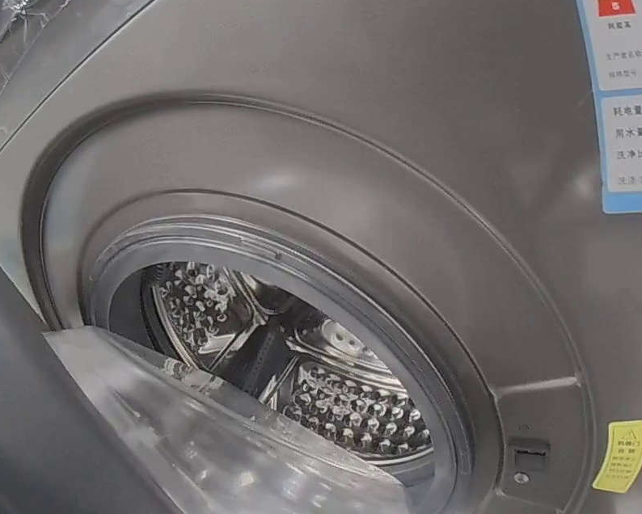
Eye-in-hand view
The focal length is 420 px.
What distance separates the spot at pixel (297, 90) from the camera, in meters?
~0.153 meters
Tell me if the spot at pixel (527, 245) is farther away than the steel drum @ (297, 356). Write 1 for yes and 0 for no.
0
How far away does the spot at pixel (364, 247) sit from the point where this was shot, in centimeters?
~18.6 centimeters
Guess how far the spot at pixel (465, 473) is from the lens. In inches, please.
~8.9 inches
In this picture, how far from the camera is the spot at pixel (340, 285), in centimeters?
~20.2 centimeters
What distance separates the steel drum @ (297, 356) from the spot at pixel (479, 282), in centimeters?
~51.0 centimeters
